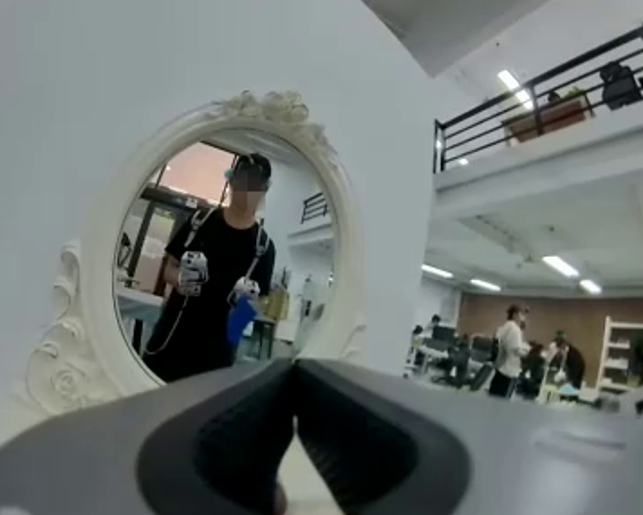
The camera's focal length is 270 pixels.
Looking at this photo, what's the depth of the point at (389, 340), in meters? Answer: Around 0.692 m.
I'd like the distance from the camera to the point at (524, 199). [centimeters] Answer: Somewhere near 229.9 cm.
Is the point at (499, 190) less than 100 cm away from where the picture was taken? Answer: Nope.
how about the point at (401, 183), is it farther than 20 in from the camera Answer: Yep.
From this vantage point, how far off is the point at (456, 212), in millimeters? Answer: Close to 2949 mm.
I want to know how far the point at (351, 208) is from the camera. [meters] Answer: That's 0.597 m.
